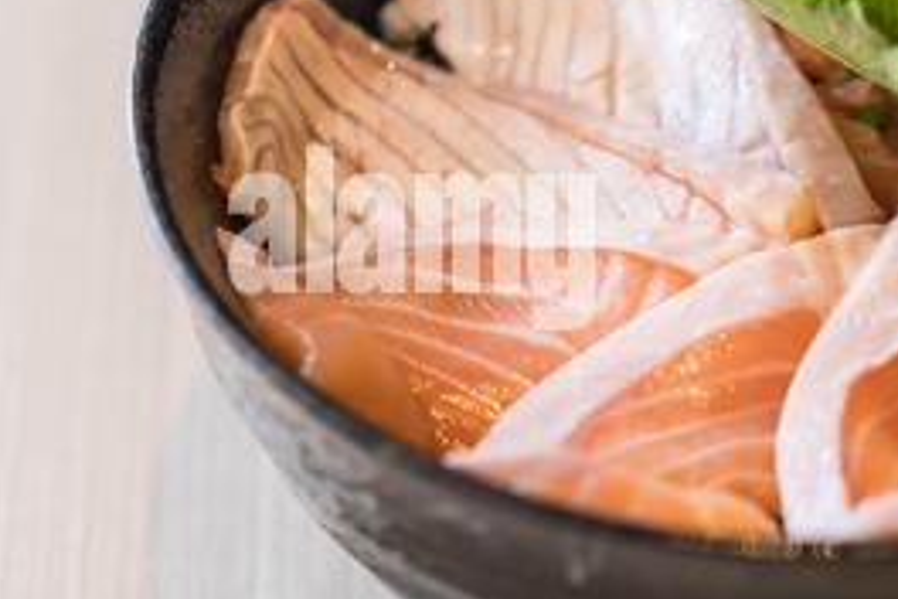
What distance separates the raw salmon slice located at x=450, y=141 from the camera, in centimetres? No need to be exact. 34
